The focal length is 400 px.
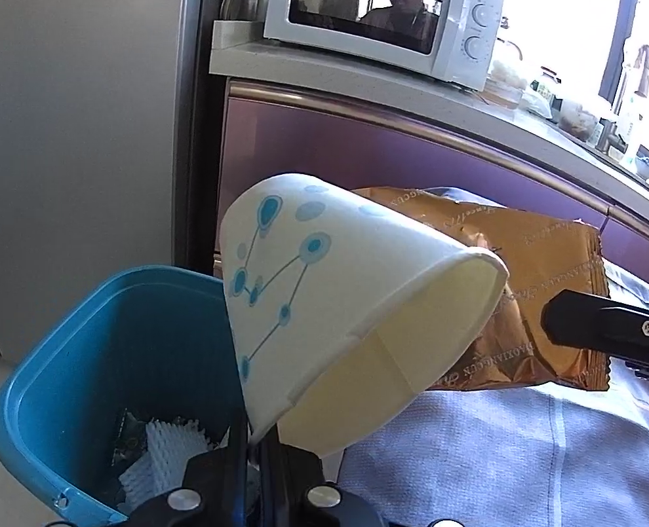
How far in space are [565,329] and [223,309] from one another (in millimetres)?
246

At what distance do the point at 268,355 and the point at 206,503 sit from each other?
0.041 metres

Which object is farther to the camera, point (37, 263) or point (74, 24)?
point (37, 263)

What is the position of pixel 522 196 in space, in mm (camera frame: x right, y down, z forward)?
(345, -123, 635)

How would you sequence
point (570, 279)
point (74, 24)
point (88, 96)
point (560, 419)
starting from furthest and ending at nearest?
point (88, 96), point (74, 24), point (560, 419), point (570, 279)

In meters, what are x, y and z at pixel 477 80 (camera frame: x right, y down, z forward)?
(0.328, -0.380, 0.734)

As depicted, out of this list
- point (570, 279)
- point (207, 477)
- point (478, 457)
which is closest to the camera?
point (207, 477)

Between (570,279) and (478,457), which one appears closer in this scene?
(570,279)

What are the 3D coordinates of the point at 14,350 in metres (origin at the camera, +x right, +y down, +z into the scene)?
(-0.769, 0.200, 0.776)

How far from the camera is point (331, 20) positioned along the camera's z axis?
0.676 metres

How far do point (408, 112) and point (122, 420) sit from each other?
56.0cm

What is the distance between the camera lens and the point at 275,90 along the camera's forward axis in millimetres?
564

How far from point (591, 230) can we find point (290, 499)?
5.87 inches

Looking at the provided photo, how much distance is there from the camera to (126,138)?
1.658 ft

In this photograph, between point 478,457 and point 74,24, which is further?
point 74,24

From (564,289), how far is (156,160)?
534mm

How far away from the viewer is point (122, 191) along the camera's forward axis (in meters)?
0.552

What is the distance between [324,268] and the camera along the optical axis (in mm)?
101

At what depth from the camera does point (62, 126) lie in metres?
0.484

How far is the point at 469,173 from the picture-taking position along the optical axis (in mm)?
621

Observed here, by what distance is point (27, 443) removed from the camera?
18.2cm

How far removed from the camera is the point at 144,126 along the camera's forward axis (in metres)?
0.497
